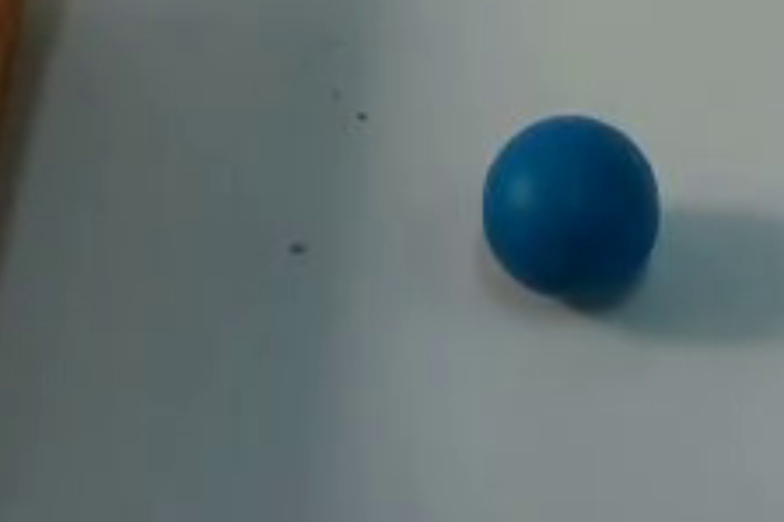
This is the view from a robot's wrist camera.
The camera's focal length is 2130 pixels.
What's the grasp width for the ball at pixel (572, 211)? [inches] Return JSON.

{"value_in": 1.5}

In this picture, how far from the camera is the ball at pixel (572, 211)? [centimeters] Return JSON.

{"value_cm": 46.2}

